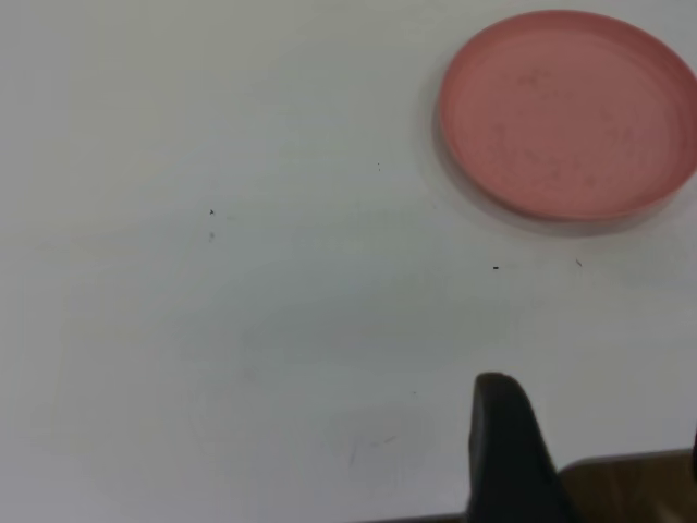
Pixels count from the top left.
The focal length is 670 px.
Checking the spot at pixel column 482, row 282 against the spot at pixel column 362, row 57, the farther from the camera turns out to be the spot at pixel column 362, row 57.
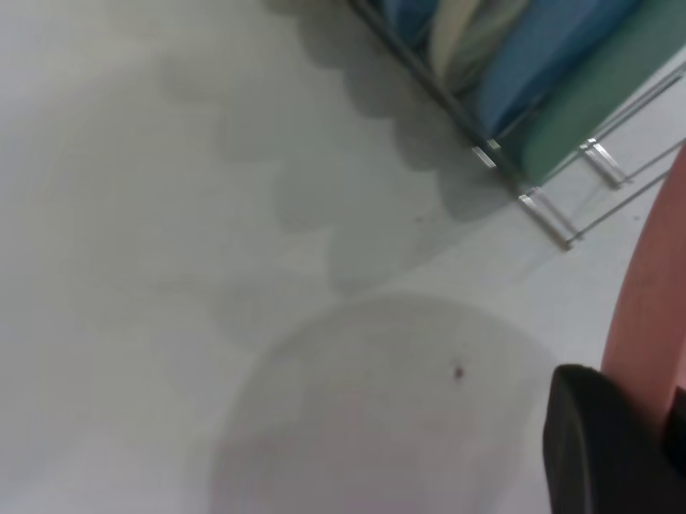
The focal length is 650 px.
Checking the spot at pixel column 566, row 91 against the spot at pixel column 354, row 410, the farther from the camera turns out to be the spot at pixel column 566, row 91.
